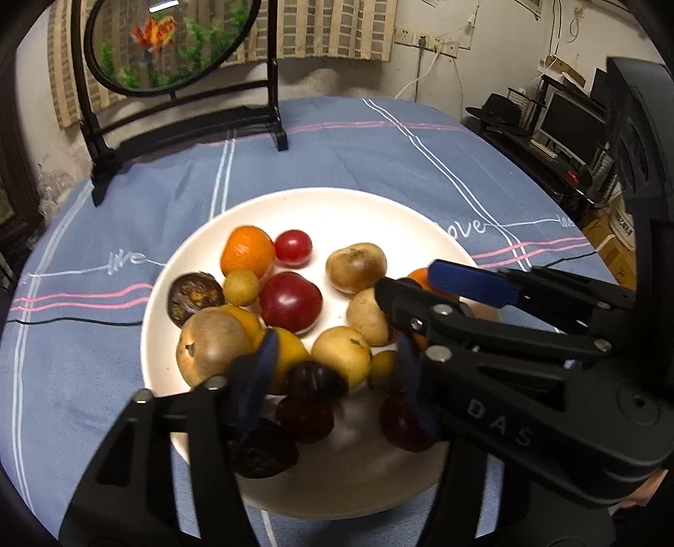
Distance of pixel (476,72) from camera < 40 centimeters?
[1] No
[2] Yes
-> 1
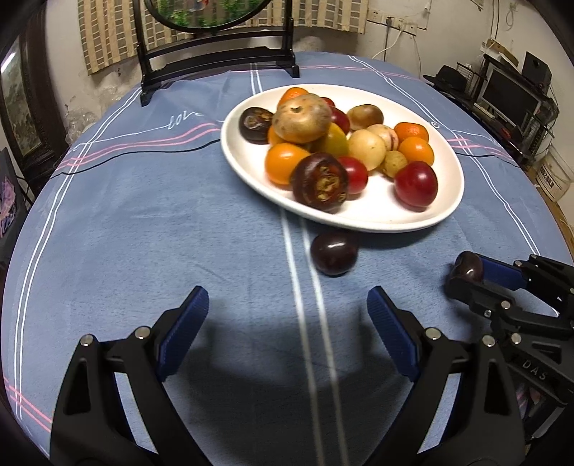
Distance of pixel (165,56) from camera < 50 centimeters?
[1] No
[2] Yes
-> 1
